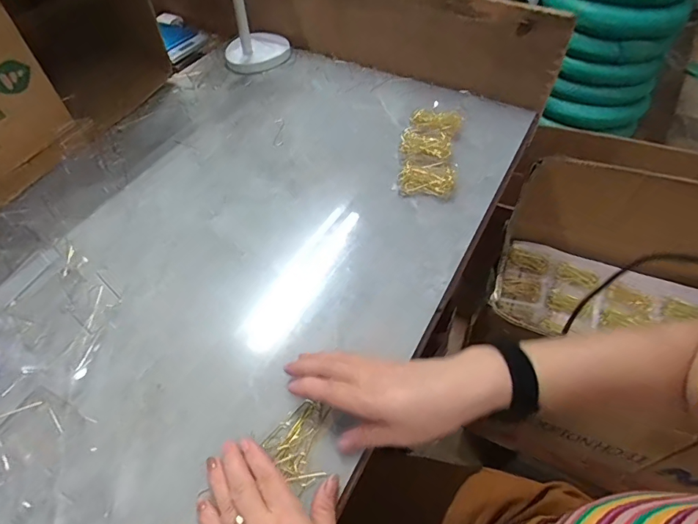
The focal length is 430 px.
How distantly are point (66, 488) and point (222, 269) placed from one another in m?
0.249

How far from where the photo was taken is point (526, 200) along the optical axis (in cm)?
78.2

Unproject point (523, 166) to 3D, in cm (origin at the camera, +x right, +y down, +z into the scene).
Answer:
(36.4, -19.8, 90.6)

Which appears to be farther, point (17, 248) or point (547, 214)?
point (547, 214)

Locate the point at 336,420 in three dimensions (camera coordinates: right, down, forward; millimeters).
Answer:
(-11, 144, 396)

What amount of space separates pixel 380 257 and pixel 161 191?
0.324 meters

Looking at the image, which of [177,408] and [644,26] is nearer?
[177,408]

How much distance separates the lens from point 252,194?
58.8 centimetres

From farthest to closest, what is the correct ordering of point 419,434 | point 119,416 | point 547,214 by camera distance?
point 547,214 > point 119,416 > point 419,434

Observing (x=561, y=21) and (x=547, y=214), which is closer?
(x=561, y=21)

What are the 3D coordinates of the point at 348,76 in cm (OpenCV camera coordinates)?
(-0.1, -33.5, 78.5)

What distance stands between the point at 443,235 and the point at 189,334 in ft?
1.036

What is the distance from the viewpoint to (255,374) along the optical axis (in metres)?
0.426

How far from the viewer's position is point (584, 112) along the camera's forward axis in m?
1.595

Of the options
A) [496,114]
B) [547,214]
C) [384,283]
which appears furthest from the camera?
[547,214]

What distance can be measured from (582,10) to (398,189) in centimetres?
133.1

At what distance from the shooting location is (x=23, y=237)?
546 mm

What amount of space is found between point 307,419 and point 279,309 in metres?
0.128

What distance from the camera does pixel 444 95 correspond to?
0.730 m

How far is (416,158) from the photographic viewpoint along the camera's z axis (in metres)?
0.607

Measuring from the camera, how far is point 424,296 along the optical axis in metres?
0.482

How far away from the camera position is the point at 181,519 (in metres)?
0.343

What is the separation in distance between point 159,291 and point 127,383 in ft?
0.370
